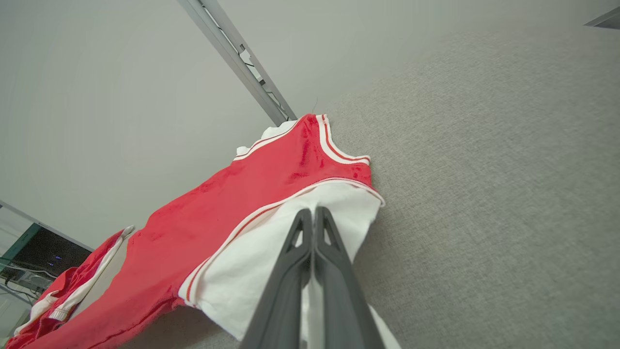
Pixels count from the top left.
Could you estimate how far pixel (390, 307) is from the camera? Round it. roughly 15 centimeters
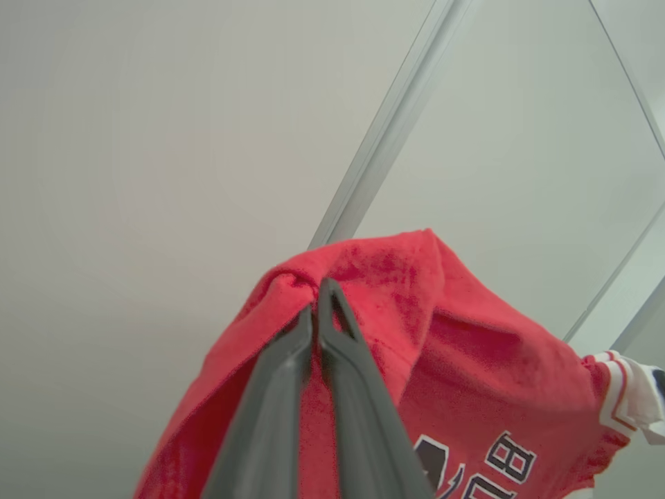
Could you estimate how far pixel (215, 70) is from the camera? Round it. roughly 35 centimeters
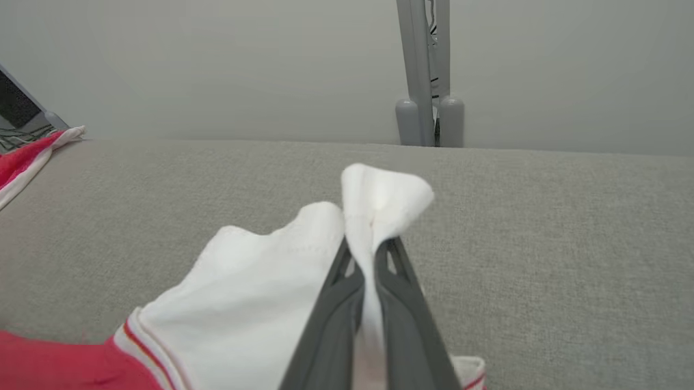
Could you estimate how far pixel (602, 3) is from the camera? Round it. roughly 35 centimeters
